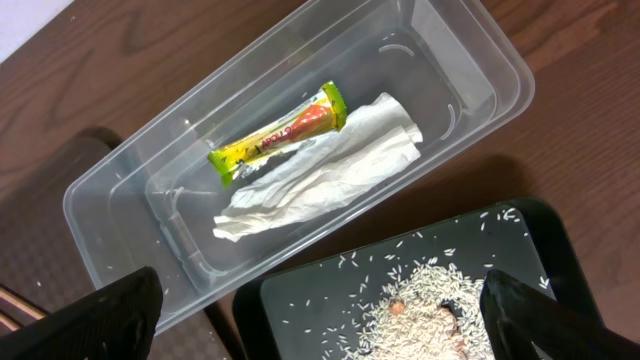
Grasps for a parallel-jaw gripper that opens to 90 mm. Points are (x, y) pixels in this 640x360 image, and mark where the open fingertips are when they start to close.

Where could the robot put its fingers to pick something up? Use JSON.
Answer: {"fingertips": [[532, 261], [591, 254]]}

